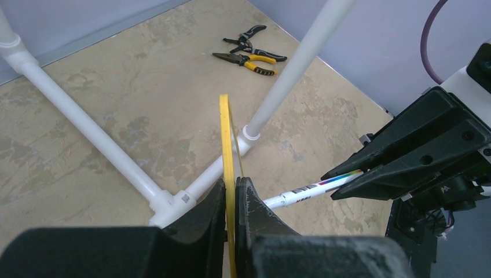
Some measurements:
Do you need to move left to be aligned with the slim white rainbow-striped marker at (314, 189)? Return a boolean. False
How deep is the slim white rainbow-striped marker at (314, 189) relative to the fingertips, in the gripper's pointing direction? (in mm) Roughly 22 mm ahead of the tips.
